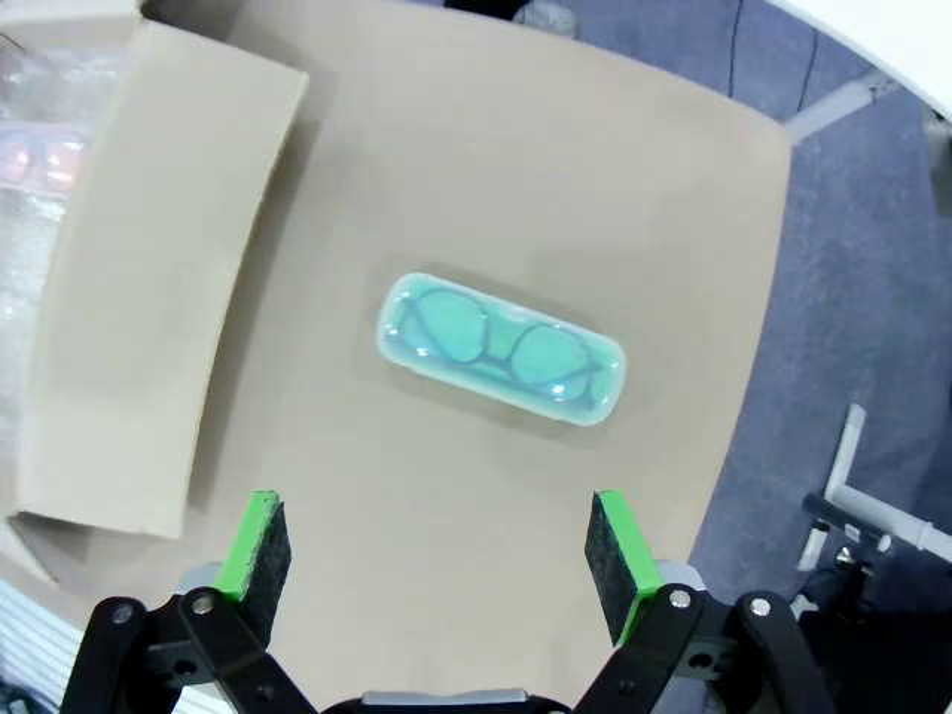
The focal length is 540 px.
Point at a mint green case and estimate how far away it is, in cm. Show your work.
Location: (481, 342)
Edges: (381, 309), (621, 390)
Size in pixels = √((621 − 381)² + (390 − 309)²) = 253 px
Physical size ≈ 16.2 cm
Distance = focal length × physical size ÷ size in pixels = 540 × 16.2 ÷ 253 = 34.6 cm
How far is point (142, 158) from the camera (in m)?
0.272
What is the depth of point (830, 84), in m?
1.234
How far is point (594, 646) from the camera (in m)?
0.377
